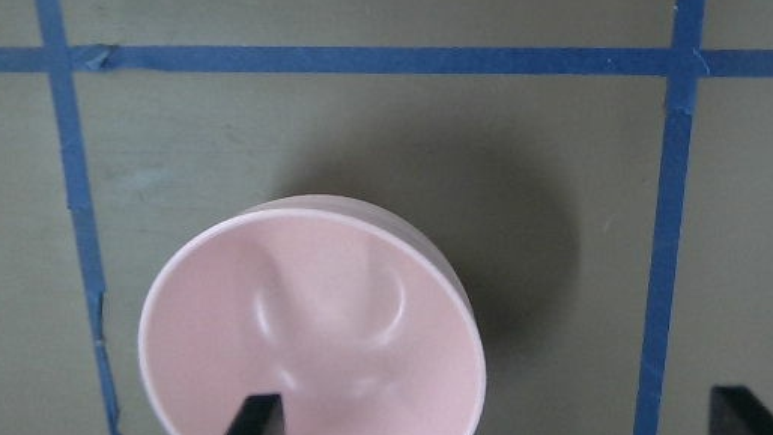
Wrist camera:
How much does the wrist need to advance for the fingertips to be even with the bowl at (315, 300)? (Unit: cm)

The bowl at (315, 300) is 12.5 centimetres ahead.

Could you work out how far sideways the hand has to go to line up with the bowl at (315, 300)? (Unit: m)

Estimate: 0.065 metres left.

